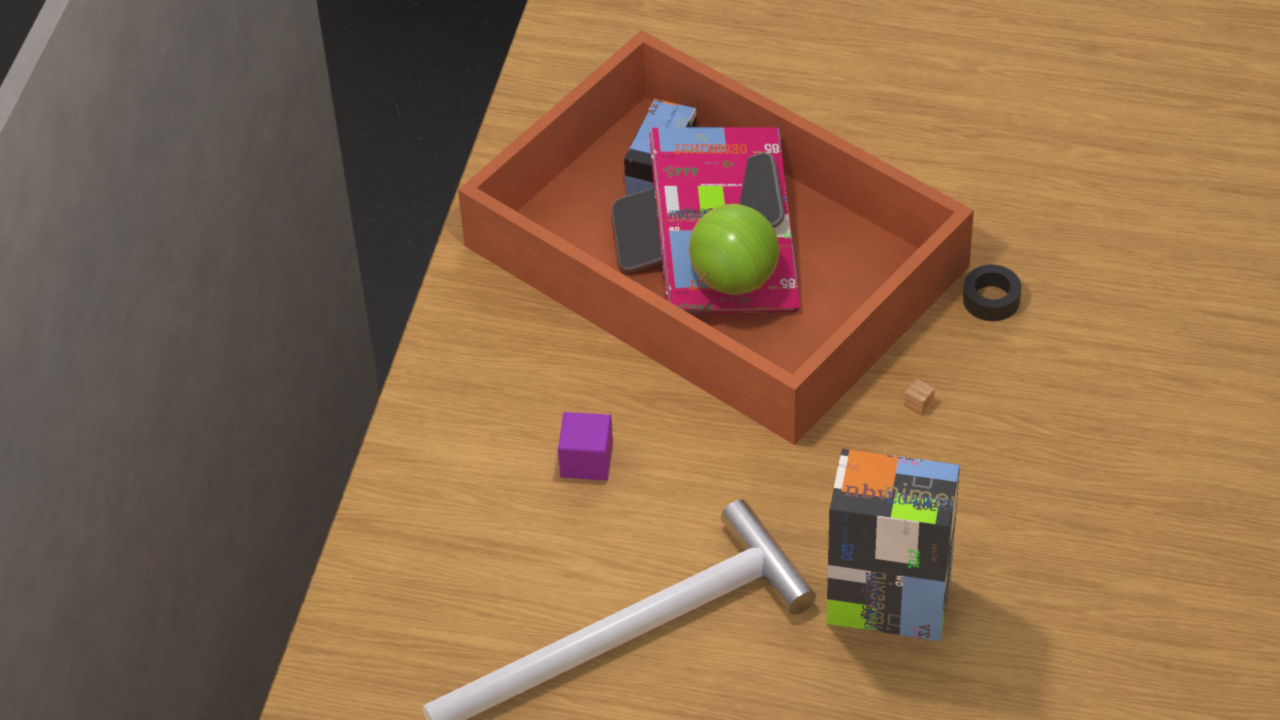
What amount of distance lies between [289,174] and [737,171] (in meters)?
0.781

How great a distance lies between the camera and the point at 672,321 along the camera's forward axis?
99.59 inches

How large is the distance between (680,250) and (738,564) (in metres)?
0.326

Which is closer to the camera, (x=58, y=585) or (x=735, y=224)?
(x=735, y=224)

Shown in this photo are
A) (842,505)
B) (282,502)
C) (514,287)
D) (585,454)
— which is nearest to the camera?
(842,505)

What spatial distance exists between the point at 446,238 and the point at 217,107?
40.8 cm

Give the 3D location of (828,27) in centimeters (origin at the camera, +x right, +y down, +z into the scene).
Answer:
(18.4, -32.4, 285.8)

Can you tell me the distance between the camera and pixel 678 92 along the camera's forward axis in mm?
2759

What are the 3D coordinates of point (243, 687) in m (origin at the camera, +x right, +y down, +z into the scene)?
(-0.457, 0.378, 3.385)

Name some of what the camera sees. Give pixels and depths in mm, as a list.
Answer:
- hammer [641,617]: 2386 mm

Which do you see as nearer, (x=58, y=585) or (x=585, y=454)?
(x=585, y=454)

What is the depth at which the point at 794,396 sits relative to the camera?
247.5 centimetres

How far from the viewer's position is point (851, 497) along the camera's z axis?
229.1cm

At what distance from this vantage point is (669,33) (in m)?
2.860

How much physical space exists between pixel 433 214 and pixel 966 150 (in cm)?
138.2

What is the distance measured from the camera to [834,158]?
2662mm

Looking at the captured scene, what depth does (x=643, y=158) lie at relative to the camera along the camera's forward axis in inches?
105.43

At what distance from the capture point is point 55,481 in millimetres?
2698
